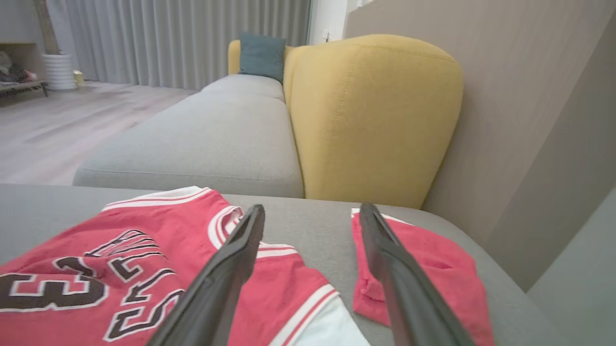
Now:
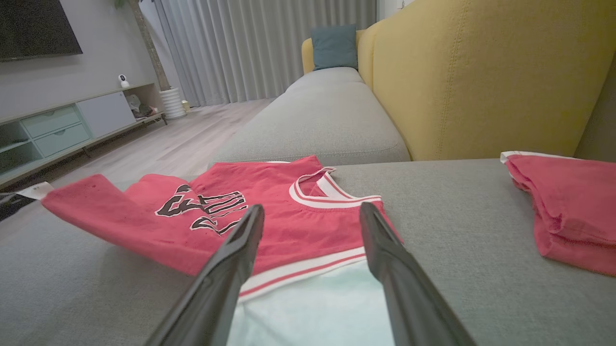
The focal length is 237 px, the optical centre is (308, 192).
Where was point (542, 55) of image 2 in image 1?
[402, 125]
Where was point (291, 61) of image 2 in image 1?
[218, 56]
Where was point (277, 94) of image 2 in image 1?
[198, 87]
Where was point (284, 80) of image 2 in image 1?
[207, 73]
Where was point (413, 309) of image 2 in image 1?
on the gripper
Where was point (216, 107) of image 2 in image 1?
[120, 87]
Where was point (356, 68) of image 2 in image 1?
[281, 82]
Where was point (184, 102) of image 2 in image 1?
[76, 72]
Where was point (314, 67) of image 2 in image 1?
[239, 70]
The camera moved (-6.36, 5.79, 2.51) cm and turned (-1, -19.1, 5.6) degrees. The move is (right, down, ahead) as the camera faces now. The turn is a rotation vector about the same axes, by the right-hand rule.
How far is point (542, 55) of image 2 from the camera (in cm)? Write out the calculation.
Same point in image 1: (402, 125)
Lens distortion: too large to triangulate
Estimated depth ≈ 37.5 cm
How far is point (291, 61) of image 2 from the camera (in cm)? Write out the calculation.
Same point in image 1: (218, 56)
Lens distortion: small
Corrected for the turn = (218, 56) rotated by (1, 19.1, -5.6) degrees = (289, 66)
Parallax in y = 66 − 61 = 5 px, too small to triangulate
Estimated depth ≈ 335.3 cm
